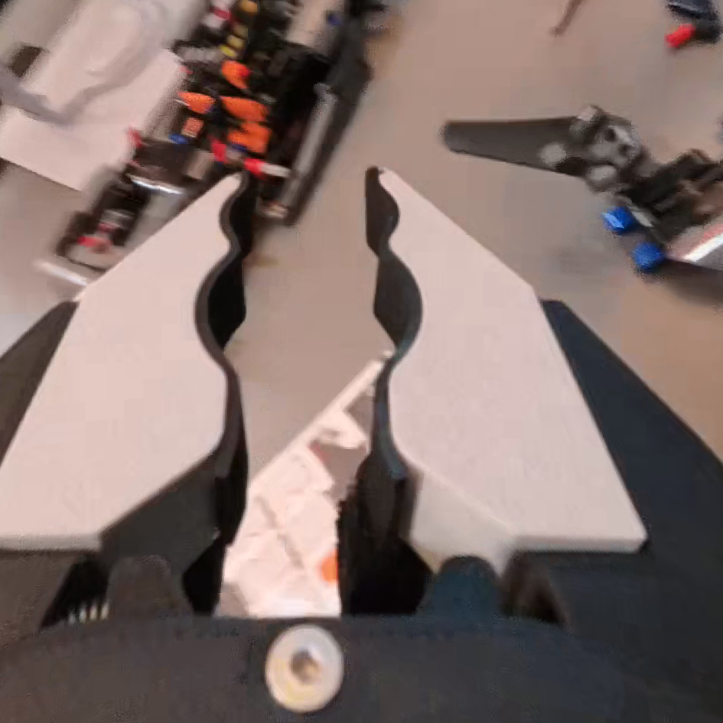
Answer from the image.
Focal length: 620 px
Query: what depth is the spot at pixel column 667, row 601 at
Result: ~6.6 centimeters
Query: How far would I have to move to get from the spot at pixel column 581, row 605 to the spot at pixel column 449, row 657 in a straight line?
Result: ~1.5 centimeters
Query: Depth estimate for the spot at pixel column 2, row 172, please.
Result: ~43.3 centimeters
